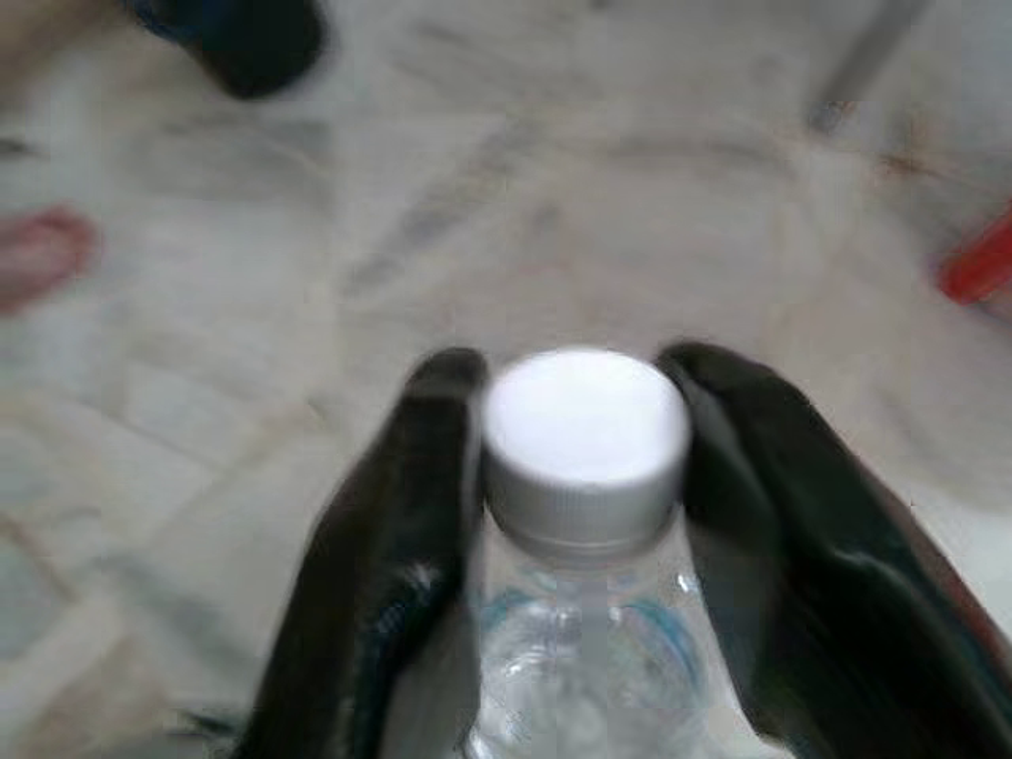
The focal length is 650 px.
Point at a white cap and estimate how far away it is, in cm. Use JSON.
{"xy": [587, 418], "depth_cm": 8.0}
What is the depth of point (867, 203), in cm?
85.1
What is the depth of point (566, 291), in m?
0.85
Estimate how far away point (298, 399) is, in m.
0.86
